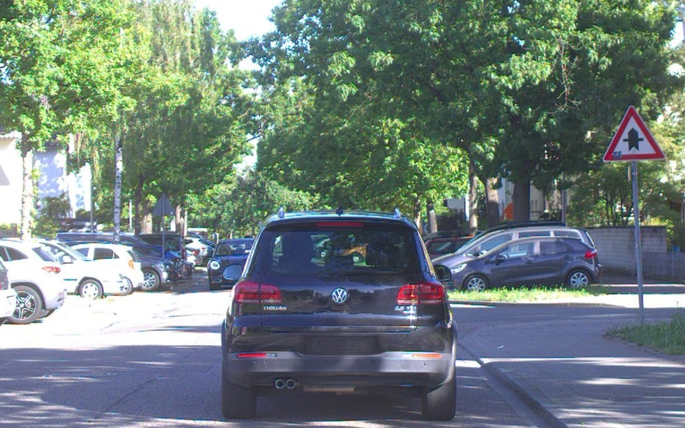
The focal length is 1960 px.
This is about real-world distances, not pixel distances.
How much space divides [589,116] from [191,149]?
15728 mm

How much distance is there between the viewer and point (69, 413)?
15.9m

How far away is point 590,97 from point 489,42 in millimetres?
4214

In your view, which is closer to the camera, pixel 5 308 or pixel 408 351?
pixel 408 351

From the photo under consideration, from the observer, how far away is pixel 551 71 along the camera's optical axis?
1954 inches

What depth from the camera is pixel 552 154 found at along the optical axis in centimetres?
5726

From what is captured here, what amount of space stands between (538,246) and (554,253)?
46 centimetres

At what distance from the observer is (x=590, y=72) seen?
175 ft

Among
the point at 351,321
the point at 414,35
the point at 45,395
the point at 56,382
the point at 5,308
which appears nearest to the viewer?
the point at 351,321

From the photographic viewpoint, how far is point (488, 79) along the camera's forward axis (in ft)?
186

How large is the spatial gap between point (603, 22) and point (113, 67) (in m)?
15.3

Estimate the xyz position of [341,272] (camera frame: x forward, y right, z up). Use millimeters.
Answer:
(14322, -10, -420)

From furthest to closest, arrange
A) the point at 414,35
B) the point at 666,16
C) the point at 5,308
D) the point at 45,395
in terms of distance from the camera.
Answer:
the point at 666,16 > the point at 414,35 > the point at 5,308 > the point at 45,395

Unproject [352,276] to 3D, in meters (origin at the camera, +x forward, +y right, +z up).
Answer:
(14.30, 0.07, -0.45)

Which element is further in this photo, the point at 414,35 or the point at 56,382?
the point at 414,35

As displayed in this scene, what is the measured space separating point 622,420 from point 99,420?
403 centimetres

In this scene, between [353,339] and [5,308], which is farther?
[5,308]

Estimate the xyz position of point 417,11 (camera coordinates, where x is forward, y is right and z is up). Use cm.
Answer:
(5420, 206, 554)

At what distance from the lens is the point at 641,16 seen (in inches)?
2267

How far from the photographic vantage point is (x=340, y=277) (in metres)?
14.3

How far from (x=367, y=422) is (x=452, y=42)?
3954 cm

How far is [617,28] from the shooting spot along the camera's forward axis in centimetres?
5233

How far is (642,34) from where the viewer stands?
171ft
